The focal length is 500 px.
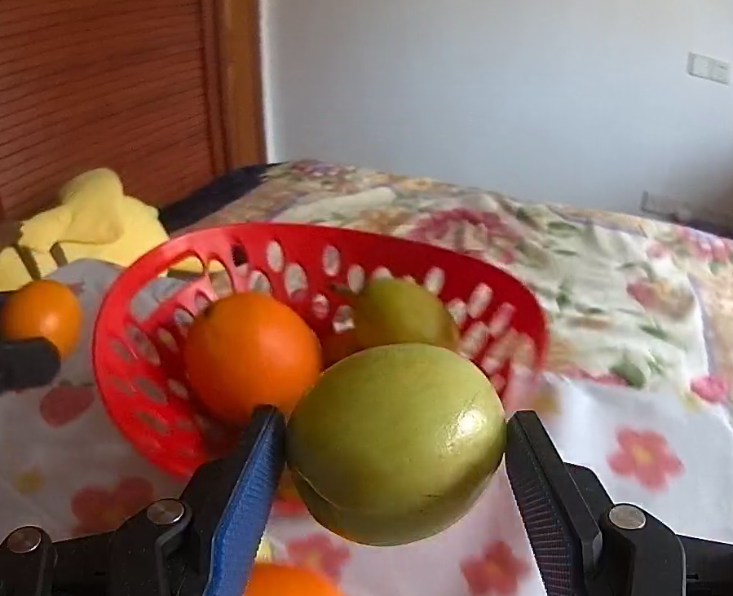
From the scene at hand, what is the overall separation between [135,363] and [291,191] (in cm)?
107.7

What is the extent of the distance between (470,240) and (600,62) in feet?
3.70

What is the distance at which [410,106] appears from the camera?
2.05m

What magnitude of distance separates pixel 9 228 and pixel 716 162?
2.20 meters

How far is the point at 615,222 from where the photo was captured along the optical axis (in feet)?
3.85

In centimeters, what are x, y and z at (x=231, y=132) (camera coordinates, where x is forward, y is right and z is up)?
(134.8, -38.9, 46.9)

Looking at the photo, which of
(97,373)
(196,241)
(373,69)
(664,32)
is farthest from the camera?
(373,69)

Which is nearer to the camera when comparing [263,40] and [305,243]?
[305,243]

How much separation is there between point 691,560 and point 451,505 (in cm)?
5.4

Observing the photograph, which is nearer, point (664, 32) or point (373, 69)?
point (664, 32)

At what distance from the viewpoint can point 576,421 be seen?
0.31 m

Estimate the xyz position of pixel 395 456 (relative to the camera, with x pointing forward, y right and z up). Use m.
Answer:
(0.101, 0.006, -0.033)

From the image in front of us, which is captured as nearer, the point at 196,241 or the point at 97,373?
the point at 97,373

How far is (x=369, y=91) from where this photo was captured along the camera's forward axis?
2.10 metres

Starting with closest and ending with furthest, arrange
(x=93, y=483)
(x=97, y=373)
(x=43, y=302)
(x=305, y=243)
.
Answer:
(x=43, y=302) < (x=97, y=373) < (x=93, y=483) < (x=305, y=243)

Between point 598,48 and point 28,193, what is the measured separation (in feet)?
6.18

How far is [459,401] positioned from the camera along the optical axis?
0.11 meters

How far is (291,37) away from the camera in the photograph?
2105 mm

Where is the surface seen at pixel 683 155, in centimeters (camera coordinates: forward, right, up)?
(164.1, 124.8, 56.1)

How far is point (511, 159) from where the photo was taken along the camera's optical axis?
1.99 meters

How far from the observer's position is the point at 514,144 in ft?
6.39

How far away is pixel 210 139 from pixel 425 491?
53.47 inches

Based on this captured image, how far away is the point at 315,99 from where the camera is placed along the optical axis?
2231 millimetres
